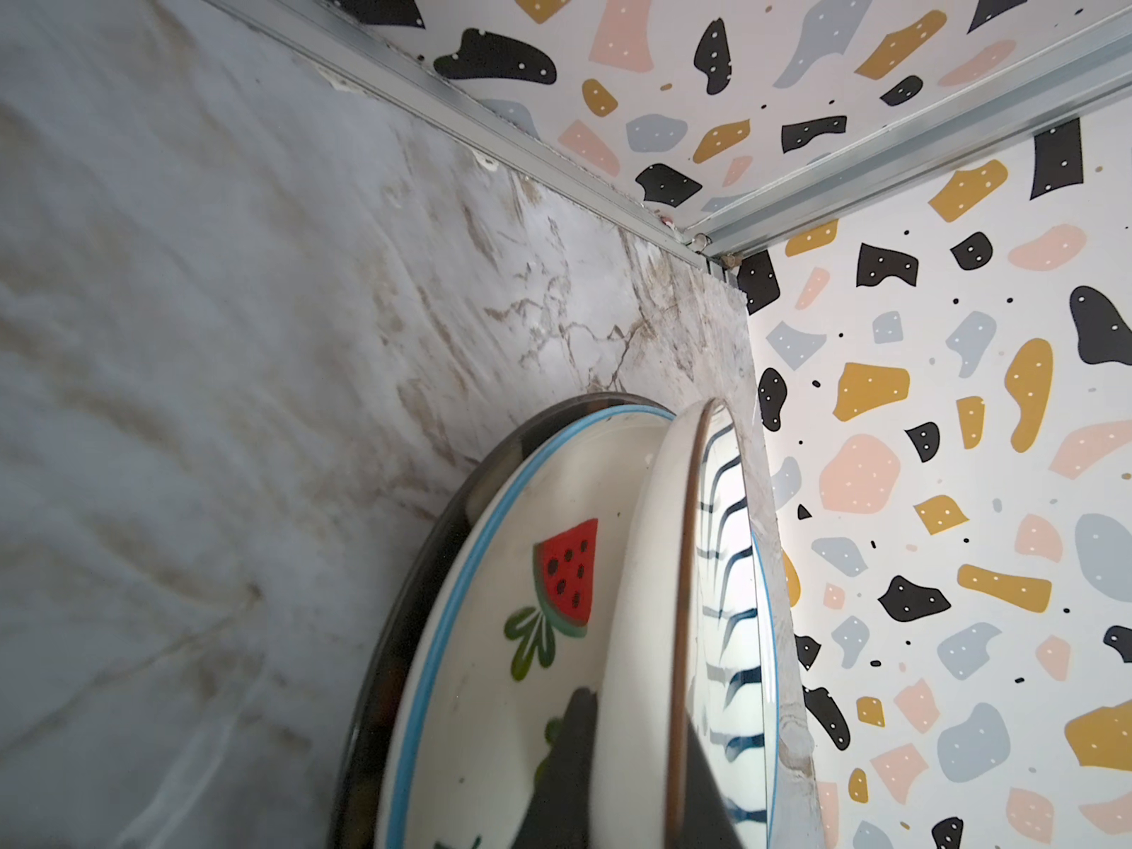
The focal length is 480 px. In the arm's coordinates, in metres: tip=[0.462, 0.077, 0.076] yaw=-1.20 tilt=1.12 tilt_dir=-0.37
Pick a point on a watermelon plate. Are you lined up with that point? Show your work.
Watermelon plate: at (538, 625)
Spot straight below the gripper: (422, 685)
Offset right in the picture: about 0.017 m
Offset up in the picture: about 0.015 m
Picture right, in the arm's axes = (cos(yaw), sin(yaw)) = (cos(-1.20), sin(-1.20)) = (0.362, -0.932)
Picture up, in the arm's axes = (-sin(yaw), cos(yaw)) = (0.932, 0.362)
Move = offset right * picture right + offset up * picture up = 0.017 * (0.362, -0.932) + 0.015 * (0.932, 0.362) = (0.020, -0.010) m
New position = tip + move = (0.462, 0.077) + (0.020, -0.010) = (0.482, 0.067) m
Distance to move = sqrt(0.020^2 + (-0.010)^2) = 0.022 m
Lined up (within 0.02 m)? 0.022 >= 0.02, so no
